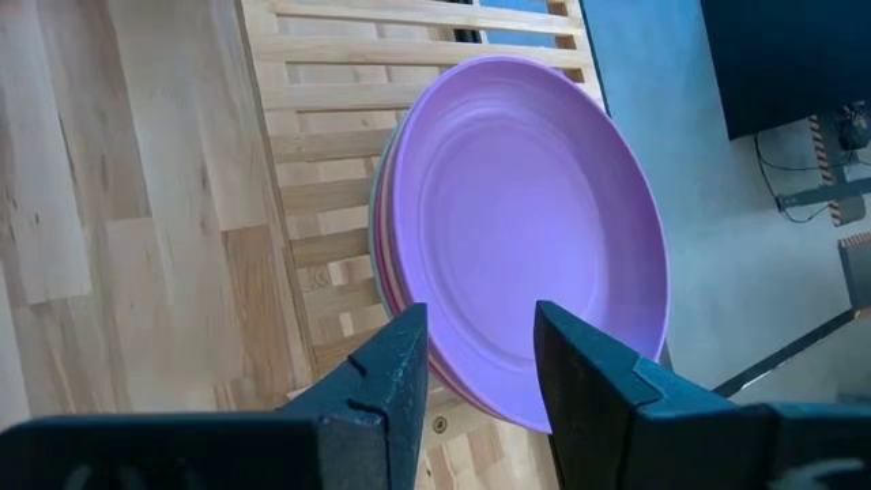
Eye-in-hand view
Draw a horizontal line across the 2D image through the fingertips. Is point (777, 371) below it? yes
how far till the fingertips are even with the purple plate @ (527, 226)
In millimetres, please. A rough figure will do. 141
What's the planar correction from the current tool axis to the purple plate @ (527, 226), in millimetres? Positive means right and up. (37, -21)
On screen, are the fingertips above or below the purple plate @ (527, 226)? below
